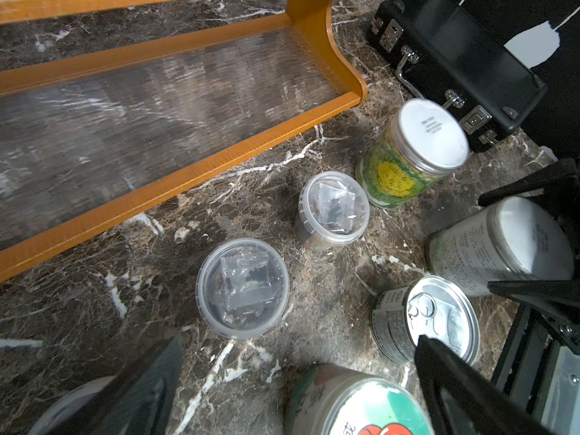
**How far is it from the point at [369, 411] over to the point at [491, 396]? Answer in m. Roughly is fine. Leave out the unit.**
0.10

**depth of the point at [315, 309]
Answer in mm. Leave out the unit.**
254

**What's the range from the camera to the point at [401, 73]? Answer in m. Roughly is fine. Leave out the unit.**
0.42

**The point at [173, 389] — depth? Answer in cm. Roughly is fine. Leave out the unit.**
9

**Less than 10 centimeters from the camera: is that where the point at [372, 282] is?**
No.

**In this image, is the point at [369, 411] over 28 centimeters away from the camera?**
No.

